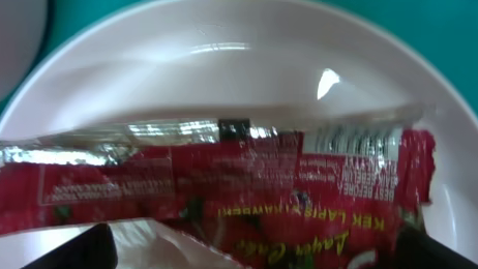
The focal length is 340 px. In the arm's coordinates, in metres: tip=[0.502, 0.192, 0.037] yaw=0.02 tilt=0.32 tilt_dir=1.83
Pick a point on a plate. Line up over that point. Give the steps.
Plate: pixel (215, 49)
Spot straight below the gripper: (254, 229)
Offset right in the picture: about -0.016 m
Offset up in the picture: about 0.057 m
Picture right, in the arm's axes = (cos(yaw), sin(yaw)) = (cos(0.02), sin(0.02)) = (1.000, 0.020)
Picture up, in the arm's axes = (-sin(yaw), cos(yaw)) = (-0.020, 1.000)
Move = offset right * picture right + offset up * picture up = -0.016 * (1.000, 0.020) + 0.057 * (-0.020, 1.000) = (-0.017, 0.057) m
New position = tip + move = (0.502, 0.192) + (-0.017, 0.057) = (0.485, 0.249) m
Length of the move = sqrt((-0.017)^2 + 0.057^2) = 0.059 m
Lined up to begin with (within 0.02 m)? 0.059 >= 0.02, so no
